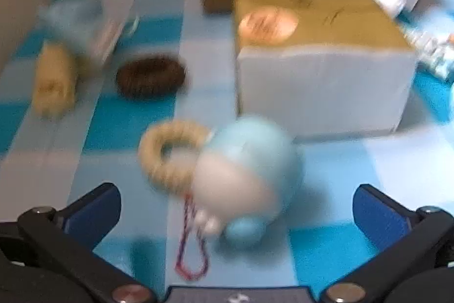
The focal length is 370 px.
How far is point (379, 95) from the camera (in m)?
0.187
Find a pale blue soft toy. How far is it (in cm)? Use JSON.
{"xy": [249, 165], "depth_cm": 13.9}
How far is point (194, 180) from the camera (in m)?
0.148
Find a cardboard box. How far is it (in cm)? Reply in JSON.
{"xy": [325, 64], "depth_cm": 17.4}
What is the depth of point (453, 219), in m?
0.084
